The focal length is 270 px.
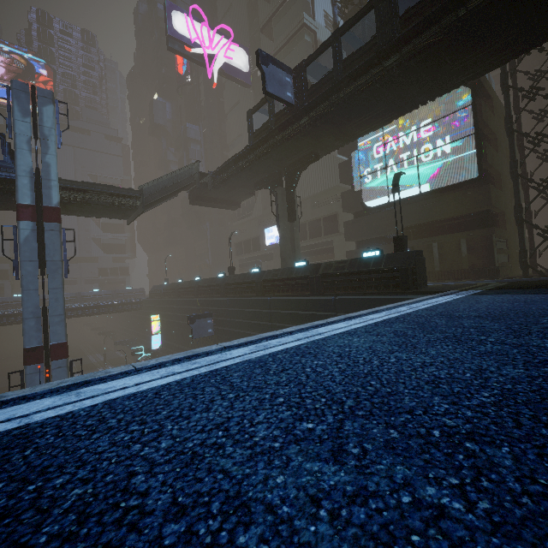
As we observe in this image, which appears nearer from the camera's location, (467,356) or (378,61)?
(467,356)

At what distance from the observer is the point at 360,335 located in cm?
433

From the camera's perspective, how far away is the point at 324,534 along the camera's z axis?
1.00 meters

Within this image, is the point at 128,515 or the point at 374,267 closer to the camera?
the point at 128,515

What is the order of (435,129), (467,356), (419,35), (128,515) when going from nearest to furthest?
1. (128,515)
2. (467,356)
3. (419,35)
4. (435,129)

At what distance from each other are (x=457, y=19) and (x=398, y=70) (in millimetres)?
2724

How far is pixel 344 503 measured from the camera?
1.13 metres

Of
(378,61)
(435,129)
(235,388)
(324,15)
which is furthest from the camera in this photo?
(324,15)

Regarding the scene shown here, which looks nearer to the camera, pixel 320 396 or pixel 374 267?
pixel 320 396

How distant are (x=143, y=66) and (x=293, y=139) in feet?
282

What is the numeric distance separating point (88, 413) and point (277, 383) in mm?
1566

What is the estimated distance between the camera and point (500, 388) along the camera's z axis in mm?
2082

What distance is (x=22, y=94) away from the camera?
1766 centimetres

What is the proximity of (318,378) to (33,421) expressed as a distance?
92.5 inches

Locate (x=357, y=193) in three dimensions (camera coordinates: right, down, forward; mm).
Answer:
(8089, -7840, 26547)

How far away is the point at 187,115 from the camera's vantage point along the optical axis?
209ft

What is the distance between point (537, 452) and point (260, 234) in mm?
44886

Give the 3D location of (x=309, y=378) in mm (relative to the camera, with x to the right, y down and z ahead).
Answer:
(339, 994, 2617)

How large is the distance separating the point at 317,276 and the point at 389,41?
12.4 m

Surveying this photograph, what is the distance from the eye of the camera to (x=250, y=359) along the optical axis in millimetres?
3438

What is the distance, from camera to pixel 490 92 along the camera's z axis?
21.1 m

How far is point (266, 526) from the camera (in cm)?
106

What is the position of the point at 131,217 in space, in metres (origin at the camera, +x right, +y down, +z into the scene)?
(-13.28, -5.31, 25.53)
